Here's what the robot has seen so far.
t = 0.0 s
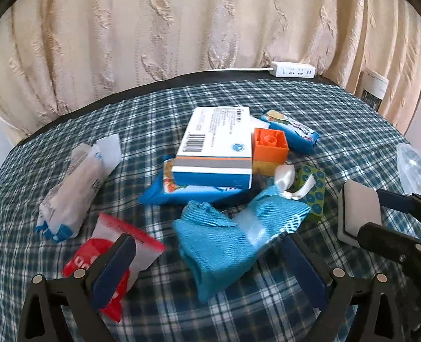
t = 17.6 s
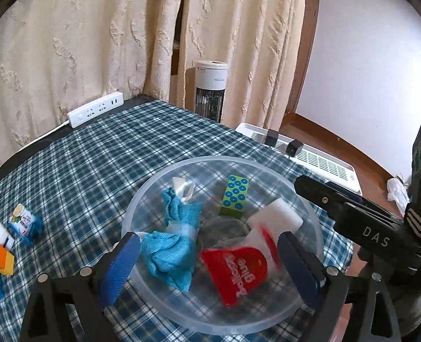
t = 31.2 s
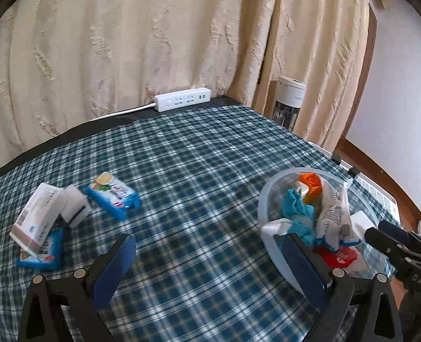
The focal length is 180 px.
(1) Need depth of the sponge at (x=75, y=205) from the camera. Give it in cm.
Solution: I'd say 18.8 cm.
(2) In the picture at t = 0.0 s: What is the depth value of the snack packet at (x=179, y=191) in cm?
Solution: The depth is 15.1 cm.
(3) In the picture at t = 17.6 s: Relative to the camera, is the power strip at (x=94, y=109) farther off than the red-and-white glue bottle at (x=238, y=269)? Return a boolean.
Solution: true
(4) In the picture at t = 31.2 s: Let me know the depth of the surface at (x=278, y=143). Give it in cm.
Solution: Around 39.4 cm.
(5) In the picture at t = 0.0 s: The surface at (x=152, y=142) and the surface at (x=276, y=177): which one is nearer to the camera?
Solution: Looks like the surface at (x=276, y=177).
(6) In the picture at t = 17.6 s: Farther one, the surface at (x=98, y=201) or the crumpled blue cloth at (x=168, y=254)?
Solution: Looks like the surface at (x=98, y=201).
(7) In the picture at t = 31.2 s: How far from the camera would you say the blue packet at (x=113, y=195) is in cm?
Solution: Approximately 21.2 cm.
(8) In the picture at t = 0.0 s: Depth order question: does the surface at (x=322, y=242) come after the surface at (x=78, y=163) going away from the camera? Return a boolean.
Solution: false
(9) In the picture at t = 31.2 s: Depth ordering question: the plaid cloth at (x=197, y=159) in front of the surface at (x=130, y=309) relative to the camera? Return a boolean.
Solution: false
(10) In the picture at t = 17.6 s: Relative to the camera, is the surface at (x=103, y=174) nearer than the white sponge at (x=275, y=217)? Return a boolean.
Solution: false
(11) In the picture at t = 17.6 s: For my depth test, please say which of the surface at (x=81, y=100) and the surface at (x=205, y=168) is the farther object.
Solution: The more distant is the surface at (x=81, y=100).
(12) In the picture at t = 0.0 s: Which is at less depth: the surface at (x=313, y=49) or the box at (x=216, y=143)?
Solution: The box at (x=216, y=143).
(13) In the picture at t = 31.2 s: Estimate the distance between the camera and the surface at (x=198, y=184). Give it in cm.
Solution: It's roughly 27.1 cm from the lens.
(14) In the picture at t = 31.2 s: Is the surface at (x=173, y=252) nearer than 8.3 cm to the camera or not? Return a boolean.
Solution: false
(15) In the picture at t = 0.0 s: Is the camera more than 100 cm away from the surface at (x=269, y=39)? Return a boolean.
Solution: false
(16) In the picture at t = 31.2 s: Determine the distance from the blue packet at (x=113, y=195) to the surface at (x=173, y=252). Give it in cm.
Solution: Straight line: 10.9 cm.
